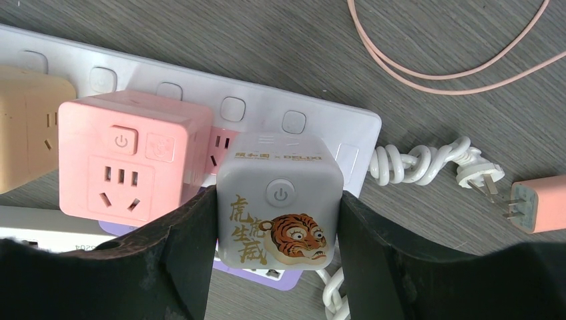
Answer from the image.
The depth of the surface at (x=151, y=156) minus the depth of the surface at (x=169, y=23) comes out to -6.5 cm.
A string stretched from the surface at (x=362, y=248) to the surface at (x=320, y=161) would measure 4.4 cm.
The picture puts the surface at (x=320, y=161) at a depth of 12.7 cm.
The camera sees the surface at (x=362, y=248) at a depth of 9.6 cm.
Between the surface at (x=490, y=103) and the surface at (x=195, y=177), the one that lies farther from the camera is the surface at (x=490, y=103).
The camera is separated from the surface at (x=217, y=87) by 18.8 cm.
